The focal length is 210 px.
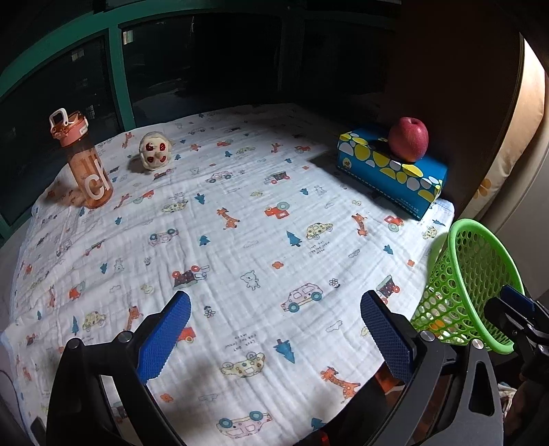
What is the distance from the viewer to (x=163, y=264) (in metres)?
0.273

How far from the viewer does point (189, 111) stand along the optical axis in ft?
1.906

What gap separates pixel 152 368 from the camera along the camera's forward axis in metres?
0.062

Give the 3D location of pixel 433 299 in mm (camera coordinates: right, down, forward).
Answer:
(269, 111, 269)

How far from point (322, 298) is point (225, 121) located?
0.613 metres

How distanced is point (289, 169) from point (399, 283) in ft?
1.014

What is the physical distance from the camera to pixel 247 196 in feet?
1.229

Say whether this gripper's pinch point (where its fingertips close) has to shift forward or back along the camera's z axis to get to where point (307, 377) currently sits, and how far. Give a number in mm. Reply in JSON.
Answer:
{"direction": "forward", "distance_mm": 55}

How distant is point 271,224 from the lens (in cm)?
33.1

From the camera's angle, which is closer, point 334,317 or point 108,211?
point 334,317

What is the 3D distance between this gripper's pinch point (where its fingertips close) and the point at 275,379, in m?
0.131

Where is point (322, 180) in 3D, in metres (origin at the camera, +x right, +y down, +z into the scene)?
(0.098, -0.107, 0.413)

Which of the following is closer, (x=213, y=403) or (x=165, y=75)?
(x=213, y=403)

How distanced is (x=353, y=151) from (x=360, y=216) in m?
0.137

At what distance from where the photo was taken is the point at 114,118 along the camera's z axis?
1.361 ft

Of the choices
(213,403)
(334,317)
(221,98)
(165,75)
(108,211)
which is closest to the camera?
(213,403)

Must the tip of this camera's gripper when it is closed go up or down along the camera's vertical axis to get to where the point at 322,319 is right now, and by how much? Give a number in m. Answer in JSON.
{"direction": "down", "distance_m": 0.067}

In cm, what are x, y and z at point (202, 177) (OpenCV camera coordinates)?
(-14.6, -11.4, 40.6)

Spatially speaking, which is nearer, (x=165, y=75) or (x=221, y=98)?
(x=165, y=75)

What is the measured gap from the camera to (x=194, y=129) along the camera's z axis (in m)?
0.576

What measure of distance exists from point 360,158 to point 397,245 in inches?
7.22

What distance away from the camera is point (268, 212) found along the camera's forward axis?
34.9cm

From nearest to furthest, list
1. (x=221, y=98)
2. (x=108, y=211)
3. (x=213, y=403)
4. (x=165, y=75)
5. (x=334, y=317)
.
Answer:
1. (x=213, y=403)
2. (x=334, y=317)
3. (x=108, y=211)
4. (x=165, y=75)
5. (x=221, y=98)

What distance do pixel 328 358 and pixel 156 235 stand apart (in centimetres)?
30.4

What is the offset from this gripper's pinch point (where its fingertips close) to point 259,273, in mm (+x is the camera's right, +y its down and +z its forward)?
(-18, 18, 145)

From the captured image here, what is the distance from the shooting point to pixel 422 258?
28.5 cm

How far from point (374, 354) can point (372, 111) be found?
27.09 inches
